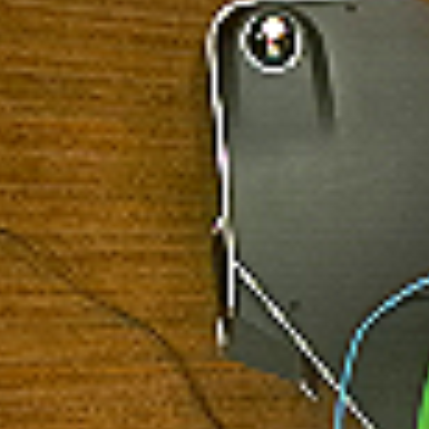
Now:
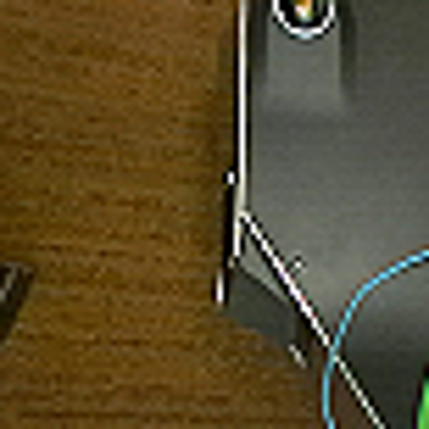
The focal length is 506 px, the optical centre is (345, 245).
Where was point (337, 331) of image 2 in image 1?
[342, 370]
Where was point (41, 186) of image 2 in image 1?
[29, 243]
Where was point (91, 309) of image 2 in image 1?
[95, 357]
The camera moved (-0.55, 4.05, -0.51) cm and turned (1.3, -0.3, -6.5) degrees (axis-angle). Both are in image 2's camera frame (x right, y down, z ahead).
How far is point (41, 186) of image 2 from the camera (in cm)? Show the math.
Same point in image 1: (29, 243)
Lens distortion: small
Corrected for the turn = (29, 243) rotated by (-1.3, 0.3, 6.5) degrees = (34, 219)
Parallax in y = 219 - 186 = 33 px
Pixels from centre = 219 - 245 = -26 px
Depth = (focal length * move down - pixels from centre * move ahead) / parallax = (506 * 4.05 - (-26) * (-0.51)) / 33 = (2049.3 - 13.26) / 33 = 2036.04 / 33 = 61.7 cm
